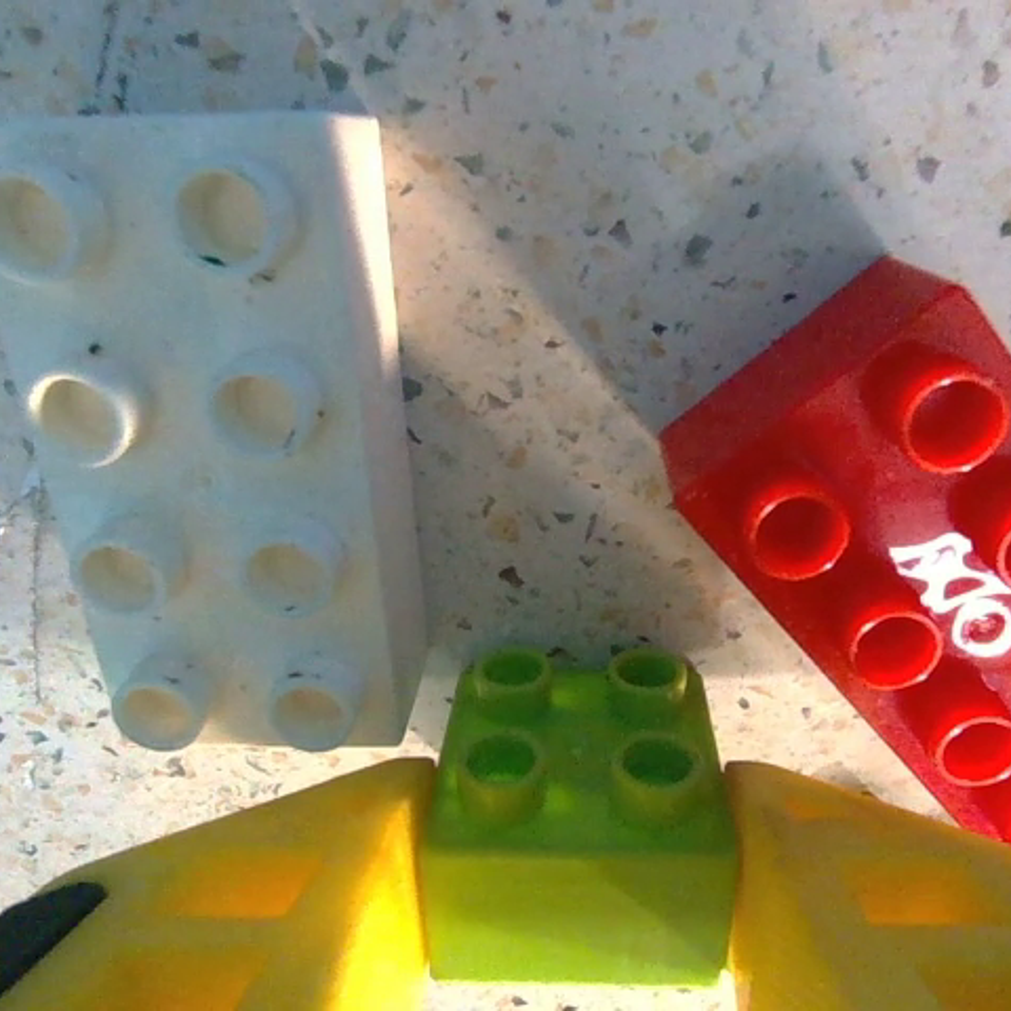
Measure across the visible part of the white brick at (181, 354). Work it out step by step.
Actual size ≈ 6.1 cm
Endpoints: (160, 117), (217, 740)
Size in the image = √((217 - 160)² + (740 - 117)²) = 626 px
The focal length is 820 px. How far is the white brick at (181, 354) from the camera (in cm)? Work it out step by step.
Depth = focal length × actual size / size in the image = 820 × 6.1 / 626 = 8.0 cm
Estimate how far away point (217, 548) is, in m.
0.08
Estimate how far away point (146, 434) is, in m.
0.07
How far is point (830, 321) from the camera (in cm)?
8.3
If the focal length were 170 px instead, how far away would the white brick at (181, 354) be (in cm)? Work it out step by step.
Depth = focal length × actual size / size in the image = 170 × 6.1 / 626 = 1.7 cm
